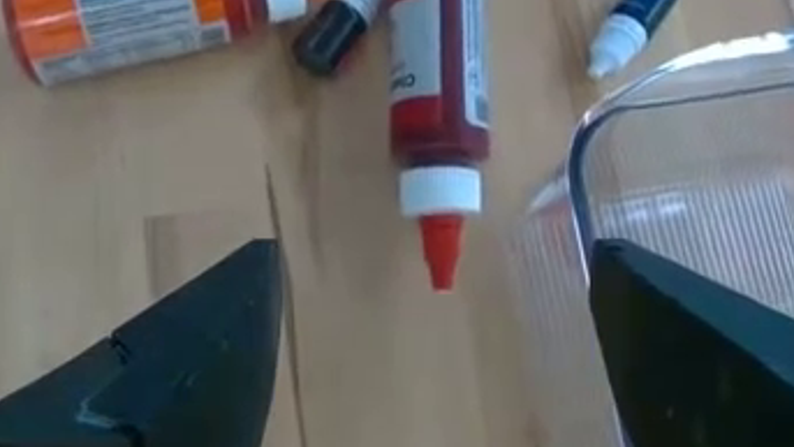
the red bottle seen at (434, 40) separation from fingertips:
153 millimetres
